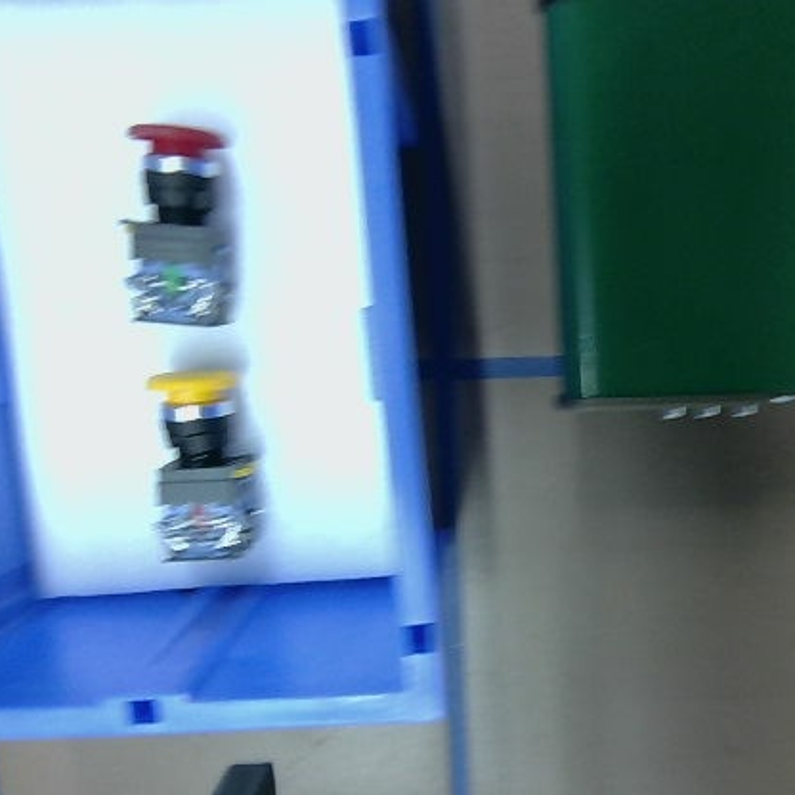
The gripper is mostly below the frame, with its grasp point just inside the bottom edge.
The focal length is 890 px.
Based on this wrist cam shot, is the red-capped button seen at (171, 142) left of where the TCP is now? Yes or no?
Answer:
Yes
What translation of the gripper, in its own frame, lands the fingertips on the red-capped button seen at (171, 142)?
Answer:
Left 13.5 centimetres, up 15.9 centimetres and forward 19.8 centimetres
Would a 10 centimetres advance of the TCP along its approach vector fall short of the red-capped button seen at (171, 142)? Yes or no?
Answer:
Yes
